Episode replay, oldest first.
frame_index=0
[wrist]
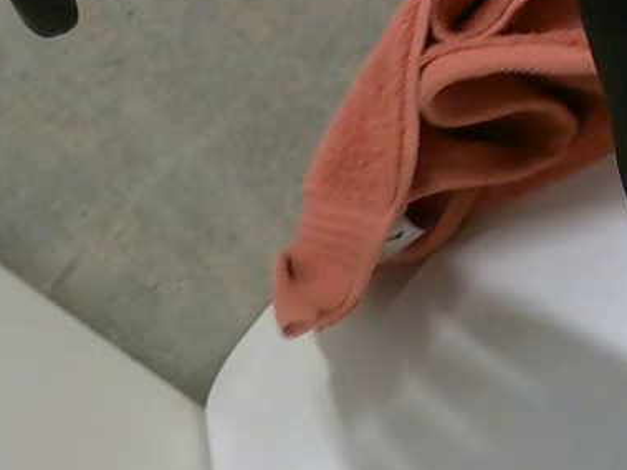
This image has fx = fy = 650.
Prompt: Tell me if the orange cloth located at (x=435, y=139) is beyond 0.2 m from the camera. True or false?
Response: True.

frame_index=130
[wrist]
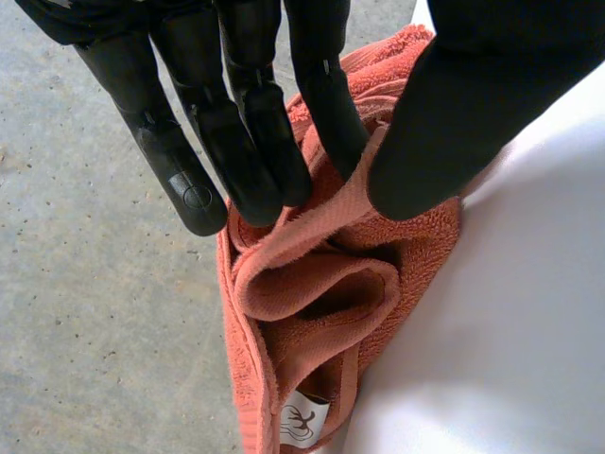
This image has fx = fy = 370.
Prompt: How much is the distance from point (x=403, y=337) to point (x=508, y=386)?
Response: 0.074 m.

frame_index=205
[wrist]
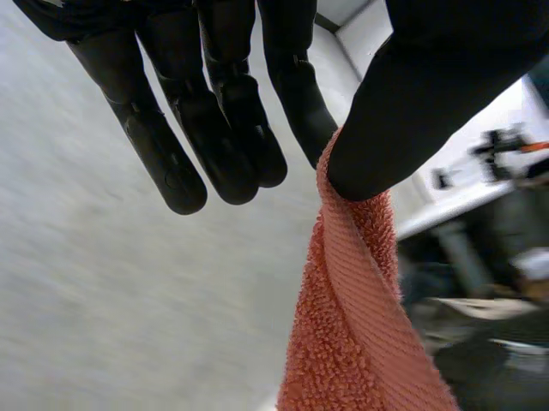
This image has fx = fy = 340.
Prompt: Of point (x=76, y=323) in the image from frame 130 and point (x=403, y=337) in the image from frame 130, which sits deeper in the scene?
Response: Point (x=76, y=323) in the image from frame 130.

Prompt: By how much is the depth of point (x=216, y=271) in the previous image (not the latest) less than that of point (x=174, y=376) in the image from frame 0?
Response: 0.094 m.

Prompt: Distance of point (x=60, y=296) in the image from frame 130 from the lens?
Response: 0.380 m.

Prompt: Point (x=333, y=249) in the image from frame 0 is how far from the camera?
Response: 0.313 m.

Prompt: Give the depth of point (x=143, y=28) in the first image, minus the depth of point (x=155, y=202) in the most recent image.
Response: -0.365 m.

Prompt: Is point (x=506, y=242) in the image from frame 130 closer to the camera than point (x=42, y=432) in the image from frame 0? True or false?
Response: True.

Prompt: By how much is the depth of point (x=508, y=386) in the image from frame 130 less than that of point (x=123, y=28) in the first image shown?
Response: 0.334 m.

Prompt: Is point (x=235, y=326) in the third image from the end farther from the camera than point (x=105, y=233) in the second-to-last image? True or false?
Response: True.

